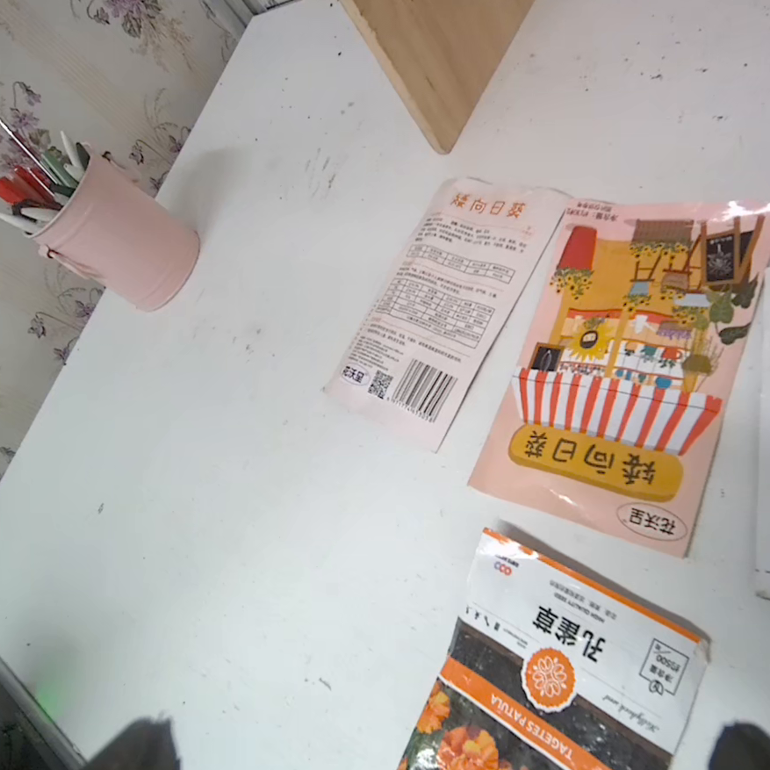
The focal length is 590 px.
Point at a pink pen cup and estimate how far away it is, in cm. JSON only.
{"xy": [117, 240], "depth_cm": 51.8}
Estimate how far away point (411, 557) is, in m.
0.33
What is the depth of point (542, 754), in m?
0.26
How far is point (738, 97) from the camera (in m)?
0.33
